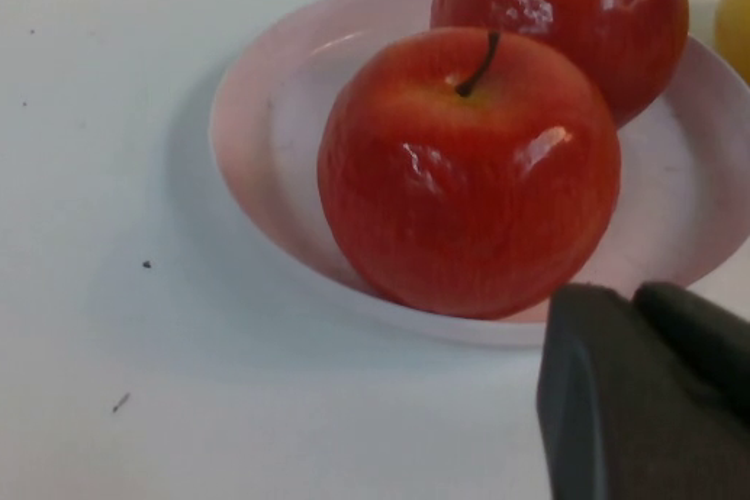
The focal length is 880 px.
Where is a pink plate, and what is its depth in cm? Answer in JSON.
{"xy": [681, 221], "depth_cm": 28.9}
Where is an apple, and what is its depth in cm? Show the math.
Location: (470, 148)
Edges: (319, 148), (617, 196)
Size in pixels = √((617 - 319)² + (196 - 148)²) = 302 px
Real size ≈ 8.0 cm
Distance from the camera = focal length × real size / size in pixels = 880 × 8.0 / 302 = 23.3 cm
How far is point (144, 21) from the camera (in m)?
0.39
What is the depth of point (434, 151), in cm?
21.5
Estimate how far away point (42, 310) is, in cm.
27.3
